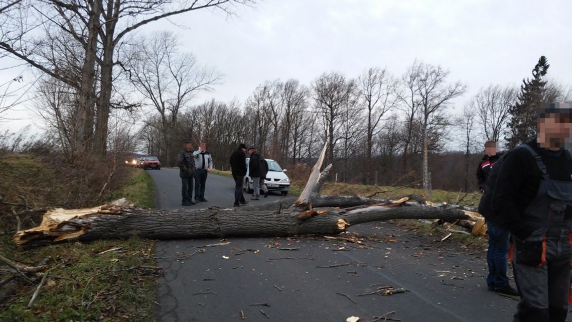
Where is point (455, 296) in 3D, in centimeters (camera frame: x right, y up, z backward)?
(196, -156, -408)

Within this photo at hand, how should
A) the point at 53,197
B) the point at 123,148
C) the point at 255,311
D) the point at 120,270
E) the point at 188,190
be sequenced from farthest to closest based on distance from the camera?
the point at 123,148 > the point at 188,190 > the point at 53,197 > the point at 120,270 > the point at 255,311

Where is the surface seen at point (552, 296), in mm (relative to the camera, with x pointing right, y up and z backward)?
(1912, -968, -2529)

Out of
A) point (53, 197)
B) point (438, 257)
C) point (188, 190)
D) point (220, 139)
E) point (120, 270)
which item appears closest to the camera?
point (120, 270)

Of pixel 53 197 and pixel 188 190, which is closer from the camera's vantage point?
pixel 53 197

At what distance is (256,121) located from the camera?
54375mm

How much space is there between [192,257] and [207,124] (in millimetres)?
49523

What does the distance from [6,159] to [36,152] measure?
2.08m

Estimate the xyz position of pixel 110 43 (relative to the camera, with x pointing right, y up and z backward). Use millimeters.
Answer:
(-7673, 5100, -15391)

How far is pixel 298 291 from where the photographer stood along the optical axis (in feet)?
13.7

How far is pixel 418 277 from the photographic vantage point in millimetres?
4750

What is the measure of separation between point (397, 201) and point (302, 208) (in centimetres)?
210

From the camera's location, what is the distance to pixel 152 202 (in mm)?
10977

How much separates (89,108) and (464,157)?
2228 inches

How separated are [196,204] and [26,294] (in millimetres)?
7155

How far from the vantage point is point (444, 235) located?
7.26 metres

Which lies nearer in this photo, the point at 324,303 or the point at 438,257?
the point at 324,303

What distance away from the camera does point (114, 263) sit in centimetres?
462

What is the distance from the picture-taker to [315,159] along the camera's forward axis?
51.5 m

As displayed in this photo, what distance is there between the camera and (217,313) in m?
3.57

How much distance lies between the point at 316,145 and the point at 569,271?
53.4m

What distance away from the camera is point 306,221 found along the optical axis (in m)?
6.90

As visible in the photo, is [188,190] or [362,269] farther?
[188,190]
